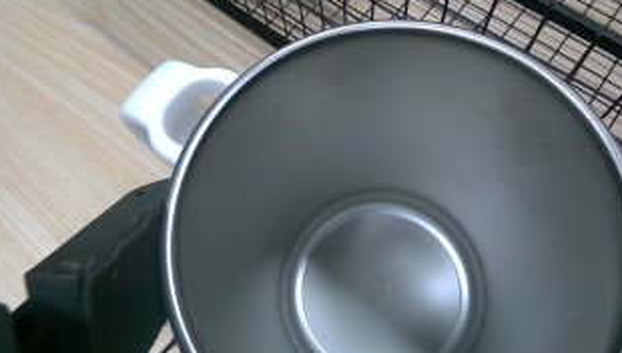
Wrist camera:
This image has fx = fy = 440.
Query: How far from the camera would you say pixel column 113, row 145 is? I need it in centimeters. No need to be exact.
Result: Pixel column 113, row 145 lies at roughly 22 cm from the camera.
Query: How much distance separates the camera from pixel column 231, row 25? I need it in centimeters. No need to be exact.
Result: From where the picture was taken, pixel column 231, row 25 is about 24 cm away.
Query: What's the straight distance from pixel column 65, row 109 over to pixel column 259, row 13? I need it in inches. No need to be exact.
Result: The distance of pixel column 65, row 109 from pixel column 259, row 13 is about 4 in.
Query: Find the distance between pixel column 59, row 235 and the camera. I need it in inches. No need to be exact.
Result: Relative to the camera, pixel column 59, row 235 sits at a depth of 8 in.
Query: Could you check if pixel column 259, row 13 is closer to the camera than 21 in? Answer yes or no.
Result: yes
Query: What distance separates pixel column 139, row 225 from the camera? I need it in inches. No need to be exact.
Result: The distance from the camera to pixel column 139, row 225 is 3 in.
